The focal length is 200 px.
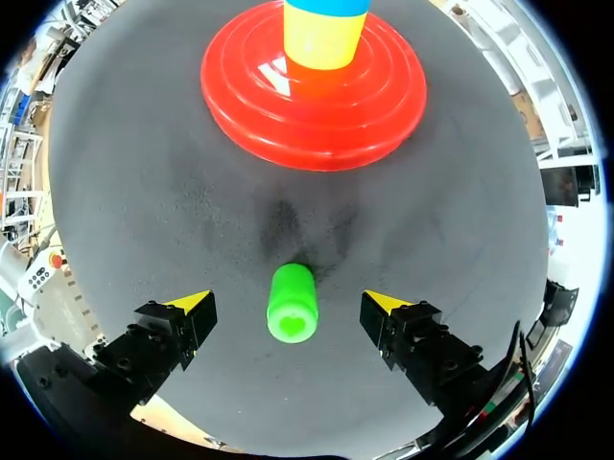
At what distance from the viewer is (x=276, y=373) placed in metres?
0.138

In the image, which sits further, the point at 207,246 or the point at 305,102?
the point at 207,246

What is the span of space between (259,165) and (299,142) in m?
0.035

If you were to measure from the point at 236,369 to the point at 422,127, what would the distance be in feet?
0.830

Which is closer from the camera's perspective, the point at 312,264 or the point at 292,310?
the point at 292,310

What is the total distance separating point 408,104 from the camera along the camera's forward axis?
0.332 ft

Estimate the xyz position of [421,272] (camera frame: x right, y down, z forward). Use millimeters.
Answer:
(96, 37, 130)

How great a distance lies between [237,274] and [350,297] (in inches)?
3.14

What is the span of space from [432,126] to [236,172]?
15.5 centimetres

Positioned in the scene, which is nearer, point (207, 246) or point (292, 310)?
point (292, 310)

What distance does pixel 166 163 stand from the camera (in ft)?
0.417

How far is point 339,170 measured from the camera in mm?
126

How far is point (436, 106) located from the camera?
0.120 meters

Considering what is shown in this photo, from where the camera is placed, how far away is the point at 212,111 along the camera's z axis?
108 mm

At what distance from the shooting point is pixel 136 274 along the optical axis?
0.134 m

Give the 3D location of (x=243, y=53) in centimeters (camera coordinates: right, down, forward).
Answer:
(-3.5, -11.5, 9.7)

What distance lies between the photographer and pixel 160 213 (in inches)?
5.11
